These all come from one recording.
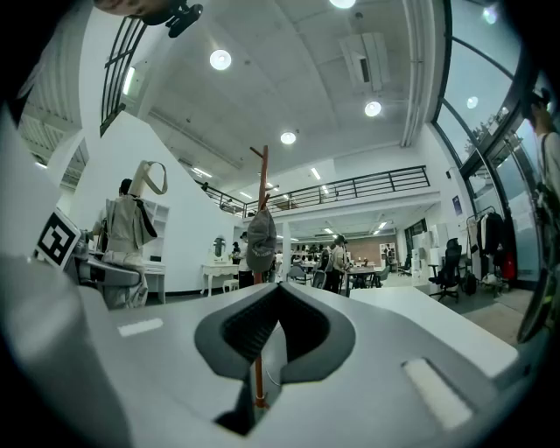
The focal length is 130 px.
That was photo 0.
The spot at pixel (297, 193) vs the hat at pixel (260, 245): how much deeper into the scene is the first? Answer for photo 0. 15.2 feet
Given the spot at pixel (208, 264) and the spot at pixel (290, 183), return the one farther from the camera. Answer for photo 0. the spot at pixel (290, 183)
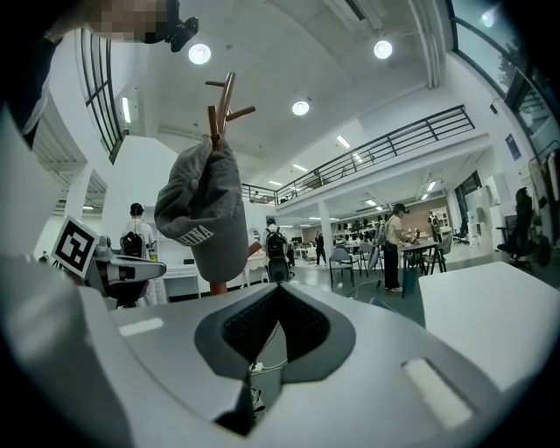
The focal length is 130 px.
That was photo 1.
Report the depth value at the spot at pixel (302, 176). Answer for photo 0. 18.9 feet
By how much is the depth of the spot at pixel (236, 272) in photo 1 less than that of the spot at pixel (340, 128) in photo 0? 11.4 feet
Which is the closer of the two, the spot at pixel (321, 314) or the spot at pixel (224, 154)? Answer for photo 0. the spot at pixel (321, 314)
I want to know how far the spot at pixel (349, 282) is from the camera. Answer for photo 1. 8.4 feet
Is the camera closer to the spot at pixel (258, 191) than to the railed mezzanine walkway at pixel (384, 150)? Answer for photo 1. no
